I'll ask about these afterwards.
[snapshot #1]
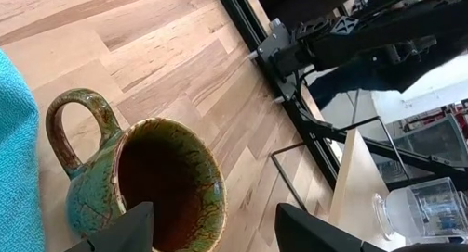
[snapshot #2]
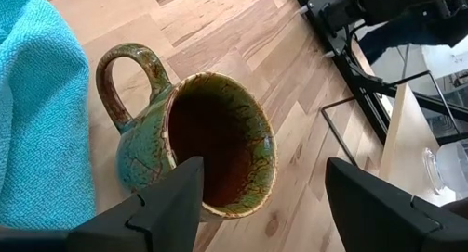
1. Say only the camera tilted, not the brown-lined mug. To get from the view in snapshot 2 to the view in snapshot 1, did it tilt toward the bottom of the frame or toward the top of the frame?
Toward the top of the frame
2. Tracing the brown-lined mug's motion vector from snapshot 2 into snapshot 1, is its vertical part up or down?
Down
